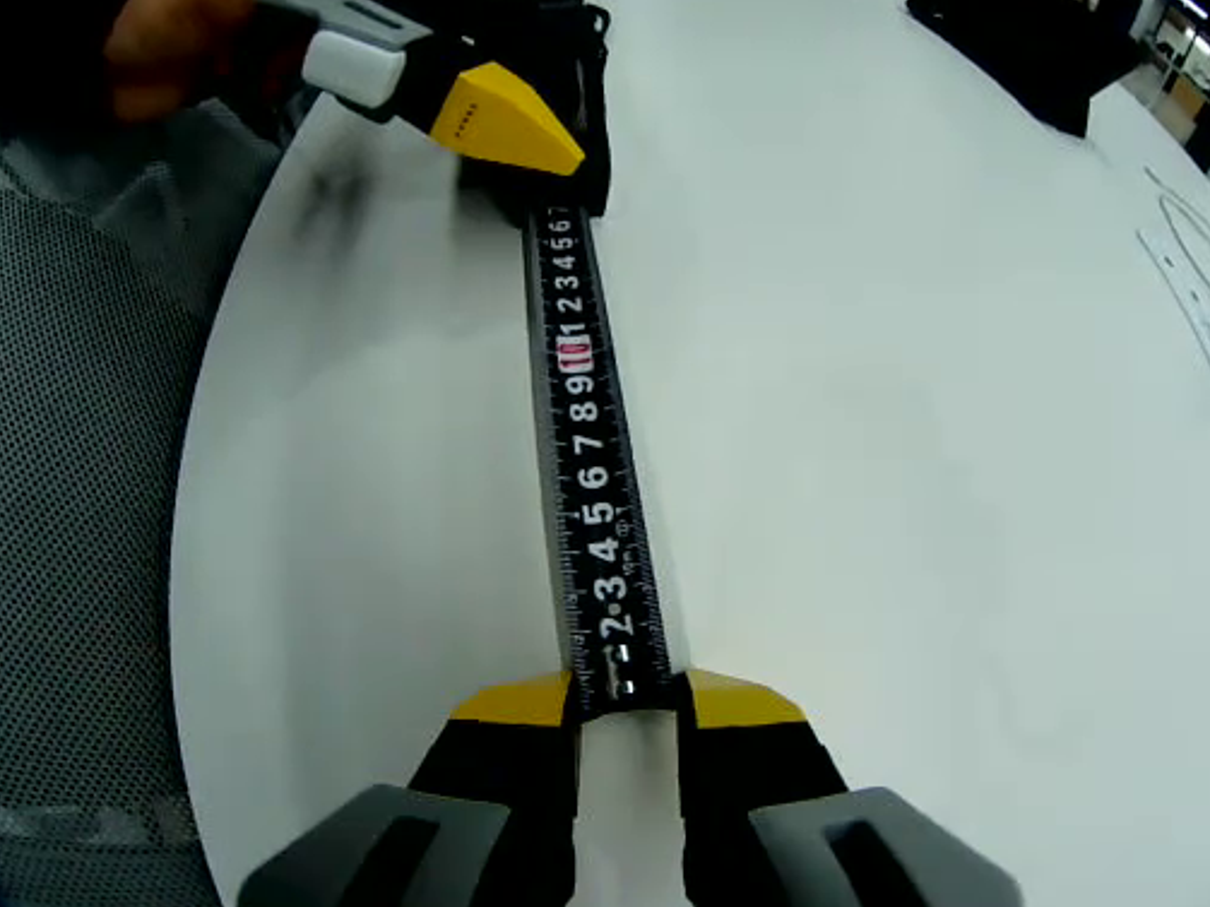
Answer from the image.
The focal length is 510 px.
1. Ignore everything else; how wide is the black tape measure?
0.024 metres
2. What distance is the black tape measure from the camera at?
0.124 metres
